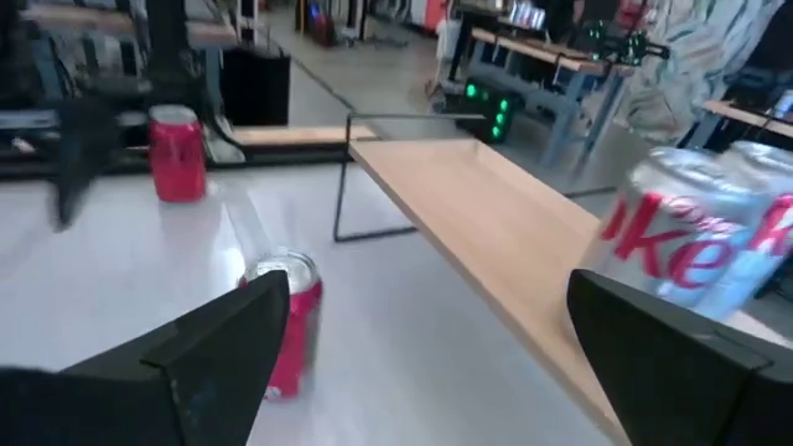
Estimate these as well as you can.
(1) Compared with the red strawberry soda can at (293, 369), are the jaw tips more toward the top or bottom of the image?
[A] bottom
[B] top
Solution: [B] top
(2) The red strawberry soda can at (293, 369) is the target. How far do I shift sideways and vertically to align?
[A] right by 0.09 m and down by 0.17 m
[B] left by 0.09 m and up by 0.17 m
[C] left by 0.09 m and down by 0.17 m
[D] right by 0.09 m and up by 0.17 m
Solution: [C] left by 0.09 m and down by 0.17 m
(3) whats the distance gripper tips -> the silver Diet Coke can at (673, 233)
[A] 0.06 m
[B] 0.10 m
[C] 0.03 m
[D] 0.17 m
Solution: [D] 0.17 m
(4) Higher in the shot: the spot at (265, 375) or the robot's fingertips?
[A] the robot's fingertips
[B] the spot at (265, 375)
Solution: [A] the robot's fingertips
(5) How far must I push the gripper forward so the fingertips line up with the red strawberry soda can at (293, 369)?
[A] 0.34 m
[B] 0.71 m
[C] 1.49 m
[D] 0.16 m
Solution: [D] 0.16 m
